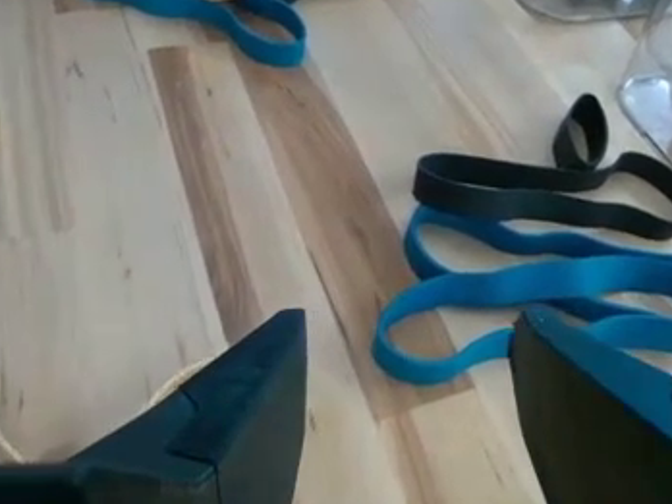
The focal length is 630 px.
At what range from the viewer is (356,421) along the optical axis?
23.3 cm

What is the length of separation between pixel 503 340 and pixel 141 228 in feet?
0.517

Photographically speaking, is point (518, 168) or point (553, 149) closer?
point (518, 168)

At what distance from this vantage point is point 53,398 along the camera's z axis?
22.4 centimetres

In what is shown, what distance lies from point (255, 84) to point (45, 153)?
0.110 metres

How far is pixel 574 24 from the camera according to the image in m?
0.407

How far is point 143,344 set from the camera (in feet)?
0.786

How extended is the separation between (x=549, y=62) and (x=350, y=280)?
21.1 centimetres

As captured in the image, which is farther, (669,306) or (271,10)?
(271,10)

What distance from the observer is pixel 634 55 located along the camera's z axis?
1.196 ft

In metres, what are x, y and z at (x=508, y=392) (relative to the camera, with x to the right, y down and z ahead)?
(0.068, 0.055, 0.247)

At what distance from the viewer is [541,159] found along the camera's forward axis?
32.6cm

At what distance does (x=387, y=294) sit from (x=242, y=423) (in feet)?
0.665

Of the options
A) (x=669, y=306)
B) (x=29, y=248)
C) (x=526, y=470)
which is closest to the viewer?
(x=526, y=470)

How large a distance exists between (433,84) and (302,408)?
0.288 metres

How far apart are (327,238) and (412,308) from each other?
0.051 meters

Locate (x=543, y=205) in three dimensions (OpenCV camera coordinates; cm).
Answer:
(9.7, -2.2, 28.9)

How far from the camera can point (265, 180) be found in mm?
294

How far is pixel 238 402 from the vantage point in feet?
0.230

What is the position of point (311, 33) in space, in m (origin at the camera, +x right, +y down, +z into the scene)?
(-0.014, -0.129, 0.364)

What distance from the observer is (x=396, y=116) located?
33.1 centimetres

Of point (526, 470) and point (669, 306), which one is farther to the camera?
point (669, 306)

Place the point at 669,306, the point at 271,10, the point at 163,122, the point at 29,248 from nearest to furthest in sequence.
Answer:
the point at 29,248, the point at 669,306, the point at 163,122, the point at 271,10
